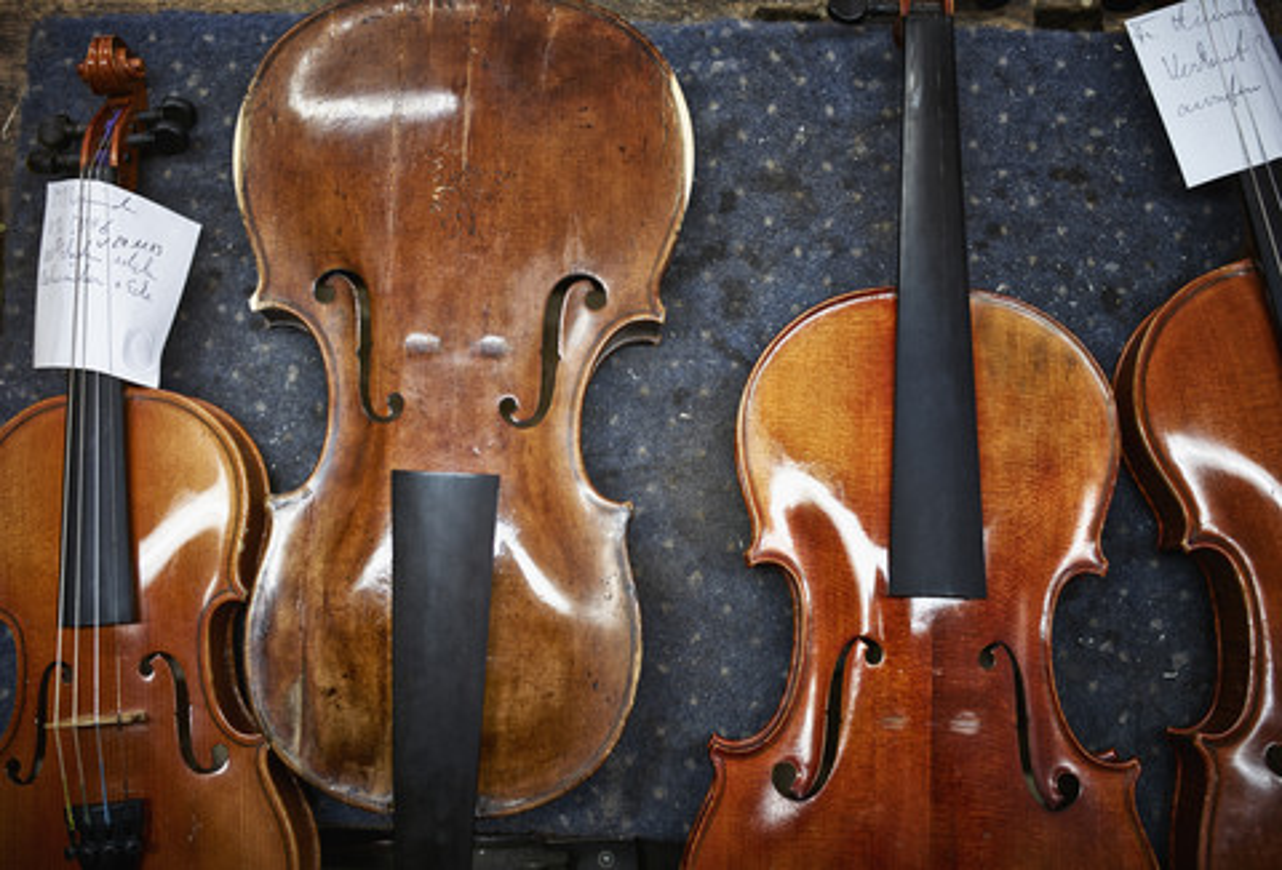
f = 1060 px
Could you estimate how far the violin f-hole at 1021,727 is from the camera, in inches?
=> 17.7
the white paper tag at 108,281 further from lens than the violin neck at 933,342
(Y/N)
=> Y
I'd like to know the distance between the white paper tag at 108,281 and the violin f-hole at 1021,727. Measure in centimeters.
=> 49.0
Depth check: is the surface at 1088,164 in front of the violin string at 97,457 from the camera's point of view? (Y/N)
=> N
